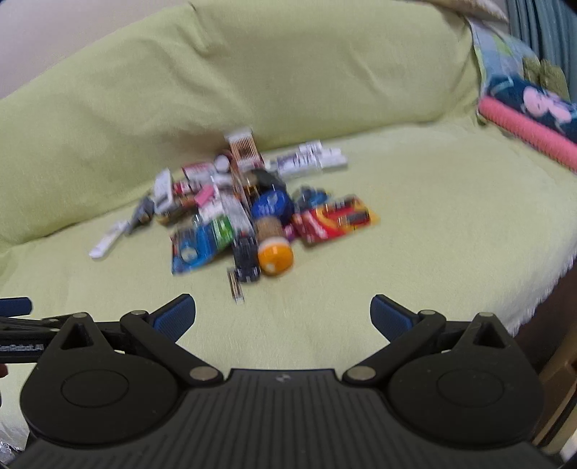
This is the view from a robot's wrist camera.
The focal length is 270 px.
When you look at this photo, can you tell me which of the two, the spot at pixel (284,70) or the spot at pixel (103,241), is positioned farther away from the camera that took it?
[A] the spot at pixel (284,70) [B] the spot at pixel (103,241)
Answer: A
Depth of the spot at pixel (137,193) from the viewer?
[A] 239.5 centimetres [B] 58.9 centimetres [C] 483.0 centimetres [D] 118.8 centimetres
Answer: B
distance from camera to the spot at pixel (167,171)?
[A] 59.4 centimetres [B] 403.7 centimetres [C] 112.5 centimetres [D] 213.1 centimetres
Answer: A
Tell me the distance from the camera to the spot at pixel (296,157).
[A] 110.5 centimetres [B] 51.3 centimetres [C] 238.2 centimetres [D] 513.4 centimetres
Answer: B
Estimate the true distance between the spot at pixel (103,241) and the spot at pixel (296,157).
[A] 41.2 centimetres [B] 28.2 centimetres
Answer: A
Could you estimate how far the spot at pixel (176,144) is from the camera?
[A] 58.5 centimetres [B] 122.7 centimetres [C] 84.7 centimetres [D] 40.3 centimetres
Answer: A
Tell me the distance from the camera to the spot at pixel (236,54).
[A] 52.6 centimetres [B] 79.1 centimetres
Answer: A
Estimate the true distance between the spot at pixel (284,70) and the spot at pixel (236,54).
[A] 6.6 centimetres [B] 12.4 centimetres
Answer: B
